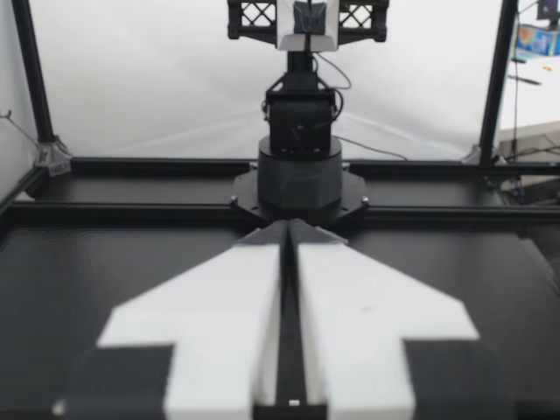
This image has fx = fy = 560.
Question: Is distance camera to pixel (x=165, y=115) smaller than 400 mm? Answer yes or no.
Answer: no

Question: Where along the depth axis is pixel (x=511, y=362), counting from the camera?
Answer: 533 mm

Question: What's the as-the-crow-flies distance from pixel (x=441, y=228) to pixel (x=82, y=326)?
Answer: 467 mm

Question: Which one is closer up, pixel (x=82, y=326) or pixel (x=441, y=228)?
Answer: pixel (x=82, y=326)

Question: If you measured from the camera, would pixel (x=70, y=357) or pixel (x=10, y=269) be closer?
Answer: pixel (x=70, y=357)

